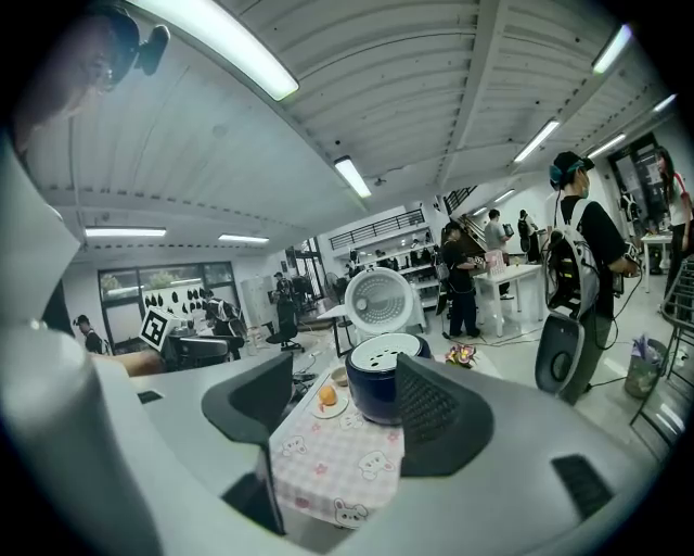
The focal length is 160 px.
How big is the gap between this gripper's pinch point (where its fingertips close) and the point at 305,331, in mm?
4450

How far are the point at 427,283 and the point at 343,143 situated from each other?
3.096 metres

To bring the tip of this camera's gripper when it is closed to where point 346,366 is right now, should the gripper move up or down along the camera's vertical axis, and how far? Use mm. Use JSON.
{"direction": "down", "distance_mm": 222}

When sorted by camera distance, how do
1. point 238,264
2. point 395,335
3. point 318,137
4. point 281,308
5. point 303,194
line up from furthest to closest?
point 238,264, point 281,308, point 303,194, point 318,137, point 395,335

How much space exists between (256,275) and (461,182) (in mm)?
5968

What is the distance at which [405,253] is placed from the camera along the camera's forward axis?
3.510m

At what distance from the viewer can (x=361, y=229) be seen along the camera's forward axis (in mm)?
4199

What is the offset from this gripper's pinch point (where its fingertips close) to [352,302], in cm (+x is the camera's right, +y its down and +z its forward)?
(3.5, 5.6, 55.9)

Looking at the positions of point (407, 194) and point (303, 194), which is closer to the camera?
point (303, 194)

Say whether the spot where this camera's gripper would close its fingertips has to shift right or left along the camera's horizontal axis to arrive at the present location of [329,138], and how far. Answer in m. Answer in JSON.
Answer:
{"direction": "left", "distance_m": 0.199}

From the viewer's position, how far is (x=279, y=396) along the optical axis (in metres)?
0.069

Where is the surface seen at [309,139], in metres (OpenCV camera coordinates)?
(-0.395, -1.474, 1.452)

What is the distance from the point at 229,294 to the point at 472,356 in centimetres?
510.5

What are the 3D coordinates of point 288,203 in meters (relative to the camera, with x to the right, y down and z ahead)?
(-1.116, -1.411, 2.958)

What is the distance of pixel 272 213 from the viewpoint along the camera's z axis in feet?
10.358

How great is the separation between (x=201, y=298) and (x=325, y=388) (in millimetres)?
4397

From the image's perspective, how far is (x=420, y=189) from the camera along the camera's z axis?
3.523 m

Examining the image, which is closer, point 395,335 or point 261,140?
point 395,335

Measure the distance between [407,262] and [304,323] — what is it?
2994mm

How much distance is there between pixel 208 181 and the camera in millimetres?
1614

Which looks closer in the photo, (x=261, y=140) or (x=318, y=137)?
(x=261, y=140)

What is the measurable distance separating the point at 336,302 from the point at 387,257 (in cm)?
166.3

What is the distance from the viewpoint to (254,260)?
473.8 cm

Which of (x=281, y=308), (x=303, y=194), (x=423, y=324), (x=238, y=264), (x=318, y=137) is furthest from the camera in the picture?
(x=238, y=264)

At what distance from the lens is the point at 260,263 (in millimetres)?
4842

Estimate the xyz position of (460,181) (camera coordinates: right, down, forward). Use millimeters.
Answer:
(2574, -2121, 2962)

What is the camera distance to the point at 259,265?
480.4 centimetres
